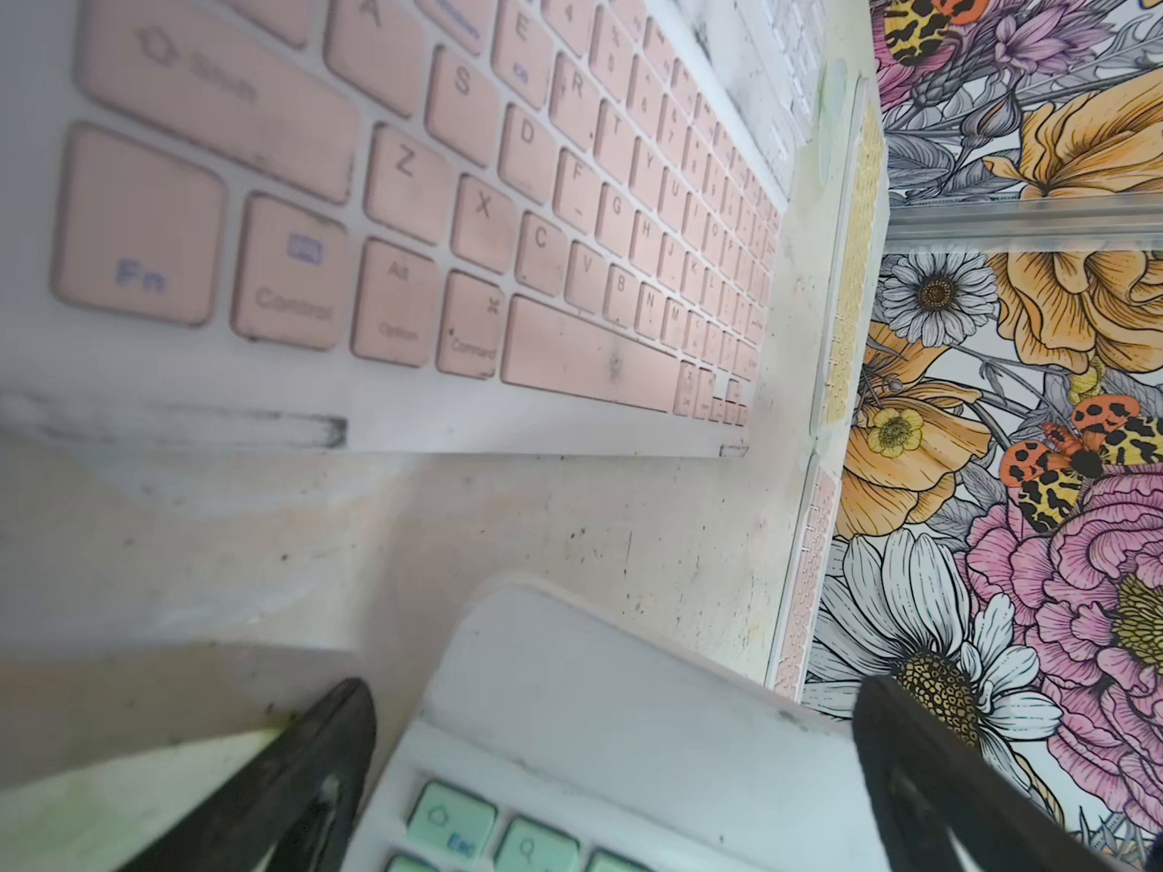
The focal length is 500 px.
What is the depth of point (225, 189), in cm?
6.5
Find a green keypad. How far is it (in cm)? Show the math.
Location: (450, 822)
Edge pixels: (416, 806), (488, 836)
Size in the image = √((488 - 416)² + (836 - 806)²) = 78 px
Real size ≈ 1.4 cm
Distance = focal length × real size / size in the image = 500 × 1.4 / 78 = 9.0 cm
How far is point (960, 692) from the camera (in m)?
0.546
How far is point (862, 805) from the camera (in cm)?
10.2
